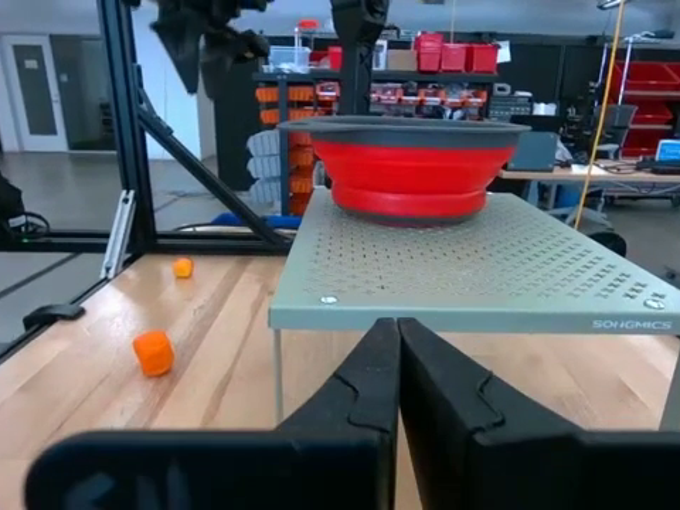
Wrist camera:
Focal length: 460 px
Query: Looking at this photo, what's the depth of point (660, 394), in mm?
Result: Roughly 411 mm from the viewpoint.
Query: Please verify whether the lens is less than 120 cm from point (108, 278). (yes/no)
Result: yes
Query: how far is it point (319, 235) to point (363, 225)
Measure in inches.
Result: Looks like 1.8 in.
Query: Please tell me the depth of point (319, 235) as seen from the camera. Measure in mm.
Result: About 346 mm from the camera.
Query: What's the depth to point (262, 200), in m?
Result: I'd estimate 2.871 m.
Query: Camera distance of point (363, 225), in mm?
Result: Somewhere near 374 mm.
